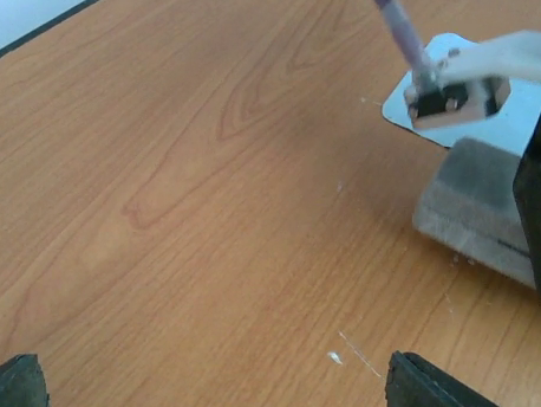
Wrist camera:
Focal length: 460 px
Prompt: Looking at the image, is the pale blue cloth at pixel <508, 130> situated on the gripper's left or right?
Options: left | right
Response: right

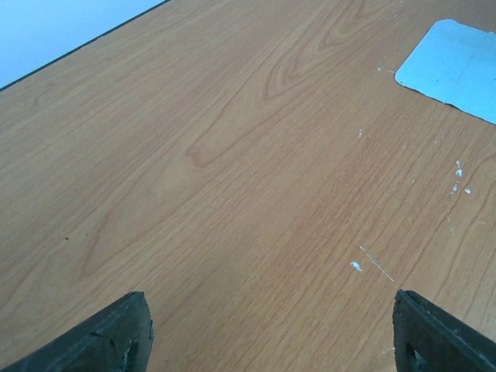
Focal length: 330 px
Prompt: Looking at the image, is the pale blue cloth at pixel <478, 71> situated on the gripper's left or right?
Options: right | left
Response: right

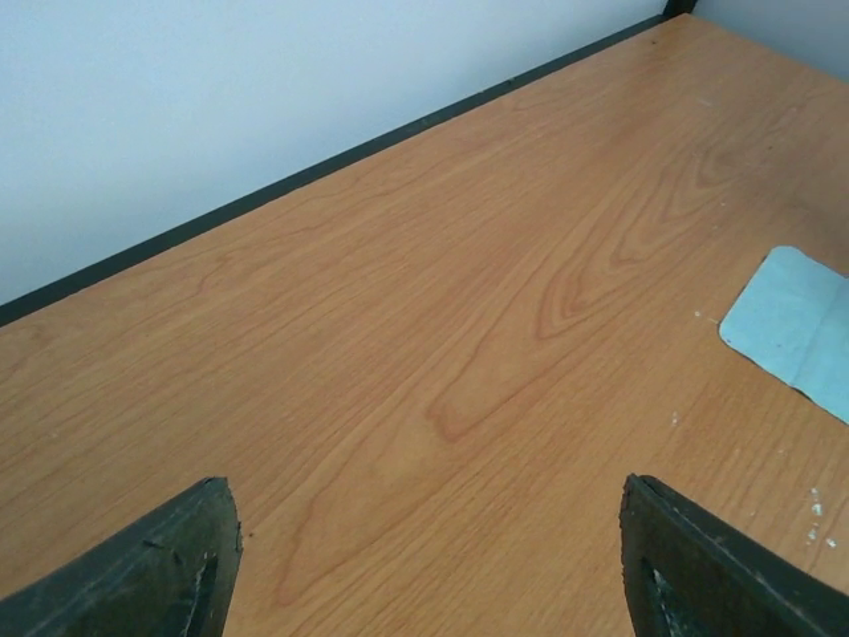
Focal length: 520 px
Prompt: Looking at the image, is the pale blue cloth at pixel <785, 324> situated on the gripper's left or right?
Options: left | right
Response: right

